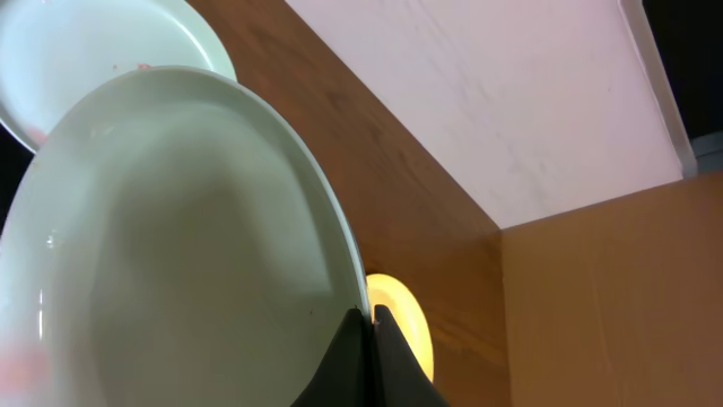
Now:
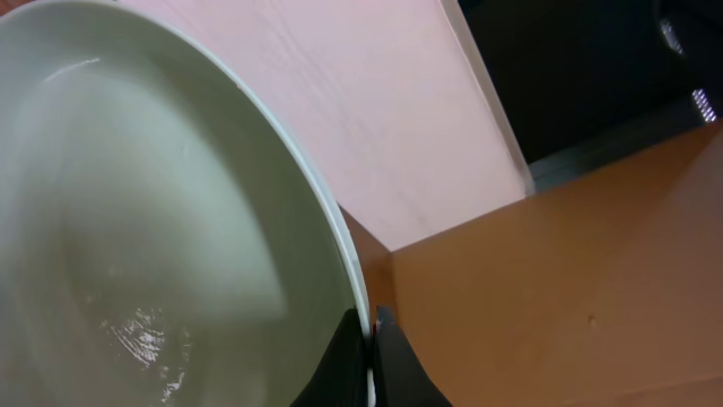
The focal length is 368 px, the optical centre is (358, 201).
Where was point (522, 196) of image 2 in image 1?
[677, 177]
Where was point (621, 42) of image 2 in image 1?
out of view
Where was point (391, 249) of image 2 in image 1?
[501, 226]
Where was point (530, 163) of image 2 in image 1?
[694, 138]
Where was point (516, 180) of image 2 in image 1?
[672, 157]
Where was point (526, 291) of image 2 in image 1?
[671, 290]
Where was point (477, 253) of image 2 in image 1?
[607, 240]
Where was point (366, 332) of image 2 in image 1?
on the gripper
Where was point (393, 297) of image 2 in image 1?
[500, 277]
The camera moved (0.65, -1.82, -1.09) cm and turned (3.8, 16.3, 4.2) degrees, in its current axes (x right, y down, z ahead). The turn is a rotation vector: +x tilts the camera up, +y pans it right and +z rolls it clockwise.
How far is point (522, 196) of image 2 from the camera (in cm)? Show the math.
Same point in image 1: (677, 177)
Lens distortion: small
Without the rotation = (677, 177) rotated by (-3.8, -16.3, -4.2) degrees = (525, 188)
Parallax in y = 188 - 196 = -8 px, too small to triangulate
Depth ≈ 83.8 cm
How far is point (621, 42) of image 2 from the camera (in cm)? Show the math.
Same point in image 1: out of view, so can't triangulate
Depth ≈ 66.9 cm
